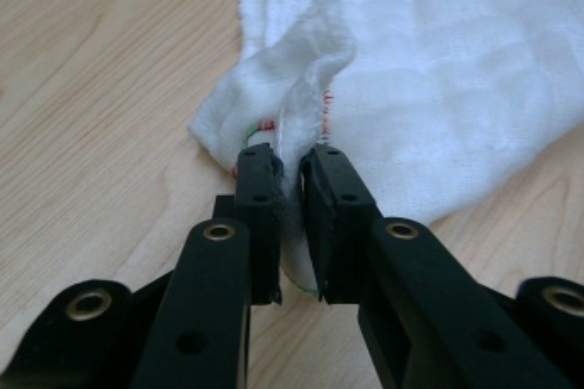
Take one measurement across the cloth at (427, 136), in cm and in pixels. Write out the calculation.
True span ≈ 13.4 cm
Edge pixels: (194, 136), (559, 136)
Apparent span = 559 − 194 = 365 px
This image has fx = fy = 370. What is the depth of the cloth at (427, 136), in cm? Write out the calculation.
Distance = focal length × true span / apparent span = 370 × 13.4 / 365 = 13.6 cm
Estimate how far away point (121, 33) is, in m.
0.19
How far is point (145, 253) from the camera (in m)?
0.14
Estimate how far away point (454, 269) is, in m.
0.06
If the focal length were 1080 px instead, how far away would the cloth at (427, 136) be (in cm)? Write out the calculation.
Distance = focal length × true span / apparent span = 1080 × 13.4 / 365 = 39.6 cm
